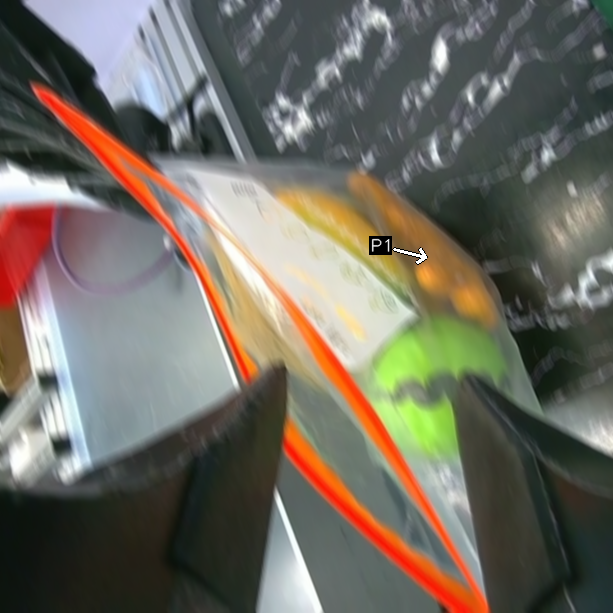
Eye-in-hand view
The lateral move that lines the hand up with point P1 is 3.3 cm to the right.
